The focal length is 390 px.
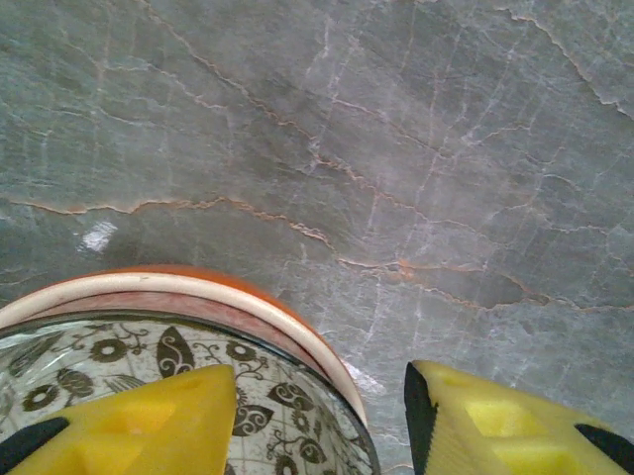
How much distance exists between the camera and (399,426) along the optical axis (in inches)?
7.21

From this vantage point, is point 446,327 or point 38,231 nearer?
point 38,231

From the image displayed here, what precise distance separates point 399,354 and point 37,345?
13.4 cm

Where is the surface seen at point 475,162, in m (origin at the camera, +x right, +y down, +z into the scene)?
(0.063, -0.029, 0.149)

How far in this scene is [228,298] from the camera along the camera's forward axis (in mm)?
89

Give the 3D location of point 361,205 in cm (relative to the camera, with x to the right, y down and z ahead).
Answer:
(1.9, -1.3, 14.9)

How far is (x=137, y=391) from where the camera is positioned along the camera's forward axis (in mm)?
75

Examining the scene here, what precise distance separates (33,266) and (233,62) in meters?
0.104

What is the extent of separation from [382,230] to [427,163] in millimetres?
30

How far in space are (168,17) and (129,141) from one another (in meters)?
0.042

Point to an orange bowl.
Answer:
(238,287)

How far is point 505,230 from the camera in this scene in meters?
0.159

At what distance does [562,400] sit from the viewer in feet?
0.622

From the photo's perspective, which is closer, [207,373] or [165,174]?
[207,373]

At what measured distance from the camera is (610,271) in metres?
0.170

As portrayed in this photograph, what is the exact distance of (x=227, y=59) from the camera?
12.9 cm

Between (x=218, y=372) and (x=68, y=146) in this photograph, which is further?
(x=68, y=146)

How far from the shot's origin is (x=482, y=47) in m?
0.136
